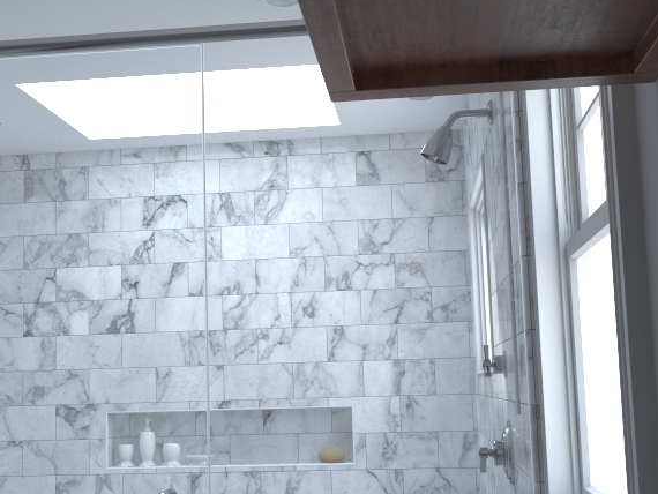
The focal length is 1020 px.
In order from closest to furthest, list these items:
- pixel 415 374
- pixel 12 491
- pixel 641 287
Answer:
1. pixel 641 287
2. pixel 12 491
3. pixel 415 374

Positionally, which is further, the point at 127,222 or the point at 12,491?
the point at 127,222

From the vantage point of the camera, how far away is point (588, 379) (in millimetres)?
3369

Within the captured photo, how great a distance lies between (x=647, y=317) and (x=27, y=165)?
6762 mm

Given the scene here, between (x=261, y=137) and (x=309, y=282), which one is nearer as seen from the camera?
(x=309, y=282)

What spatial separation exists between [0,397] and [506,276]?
10.8 feet

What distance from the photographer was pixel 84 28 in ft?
10.7

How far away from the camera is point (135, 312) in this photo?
6.76m

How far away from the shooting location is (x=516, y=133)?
2.29 meters

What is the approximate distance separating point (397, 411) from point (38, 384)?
2305 mm

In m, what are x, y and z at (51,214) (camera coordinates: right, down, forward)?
(-1.97, -0.23, 7.20)

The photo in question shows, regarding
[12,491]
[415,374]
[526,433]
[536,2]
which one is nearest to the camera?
[536,2]

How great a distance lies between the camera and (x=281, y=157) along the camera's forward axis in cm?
750

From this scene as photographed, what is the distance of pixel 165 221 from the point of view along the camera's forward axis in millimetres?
7156

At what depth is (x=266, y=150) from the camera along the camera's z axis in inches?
296

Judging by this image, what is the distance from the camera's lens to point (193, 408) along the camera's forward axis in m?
6.38

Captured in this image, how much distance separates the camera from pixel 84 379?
6.50 metres

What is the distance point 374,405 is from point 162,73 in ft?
8.57

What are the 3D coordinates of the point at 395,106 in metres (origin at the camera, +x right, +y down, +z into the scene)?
(0.48, -1.01, 7.43)

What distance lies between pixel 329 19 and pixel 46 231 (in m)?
6.53

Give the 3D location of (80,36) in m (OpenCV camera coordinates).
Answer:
(-0.60, -0.50, 2.44)

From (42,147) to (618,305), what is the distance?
6.65 metres
